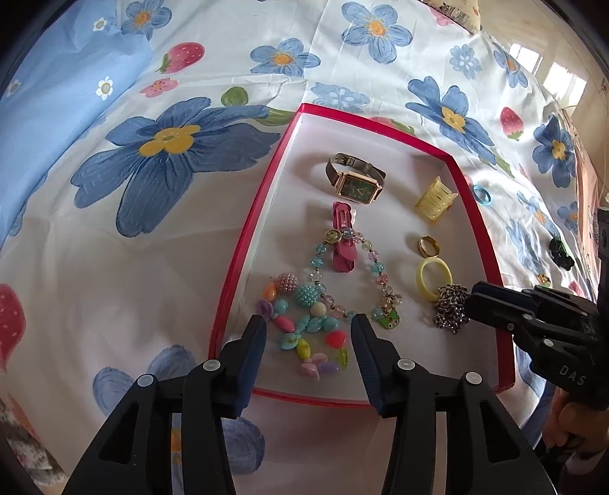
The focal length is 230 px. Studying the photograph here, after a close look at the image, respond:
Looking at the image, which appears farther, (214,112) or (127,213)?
(214,112)

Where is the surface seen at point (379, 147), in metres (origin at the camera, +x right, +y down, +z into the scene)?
(0.089, -0.143, 0.261)

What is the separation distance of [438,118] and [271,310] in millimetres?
569

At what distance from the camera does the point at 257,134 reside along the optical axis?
0.241 meters

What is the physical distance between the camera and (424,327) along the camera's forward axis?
15.3cm

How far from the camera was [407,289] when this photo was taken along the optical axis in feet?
0.545

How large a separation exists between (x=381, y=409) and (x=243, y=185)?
189 mm

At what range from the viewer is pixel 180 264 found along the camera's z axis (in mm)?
153

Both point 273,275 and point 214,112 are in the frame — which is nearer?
point 273,275

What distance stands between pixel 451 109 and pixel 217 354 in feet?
2.291

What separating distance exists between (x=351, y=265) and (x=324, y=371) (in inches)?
2.88

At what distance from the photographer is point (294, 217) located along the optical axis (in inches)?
7.04

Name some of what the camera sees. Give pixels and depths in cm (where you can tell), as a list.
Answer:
- metal chain (451, 307)
- yellow ring (434, 280)
- watch (356, 181): 18.7 cm
- colourful bead bracelet (301, 324)
- clear-bead bracelet (350, 274)
- dark clip (560, 249)

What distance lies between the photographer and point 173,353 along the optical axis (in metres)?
0.126

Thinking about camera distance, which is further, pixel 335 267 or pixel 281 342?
pixel 335 267

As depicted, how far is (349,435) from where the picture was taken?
0.106 m

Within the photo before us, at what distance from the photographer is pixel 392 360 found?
0.264 feet

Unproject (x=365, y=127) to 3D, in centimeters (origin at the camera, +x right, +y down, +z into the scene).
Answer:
(7.1, -16.6, 25.3)
